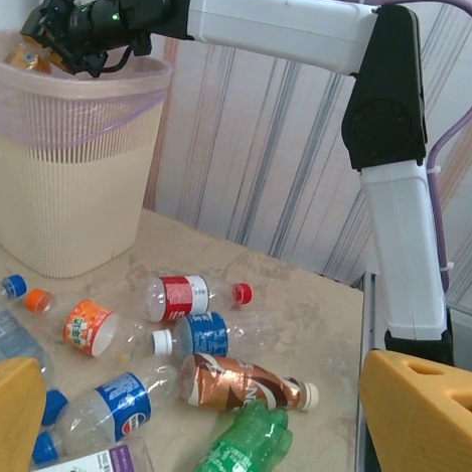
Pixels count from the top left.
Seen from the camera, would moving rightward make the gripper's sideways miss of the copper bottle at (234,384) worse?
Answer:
No.
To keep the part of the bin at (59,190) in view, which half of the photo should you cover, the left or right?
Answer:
Right.
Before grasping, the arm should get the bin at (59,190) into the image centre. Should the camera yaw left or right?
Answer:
Left.
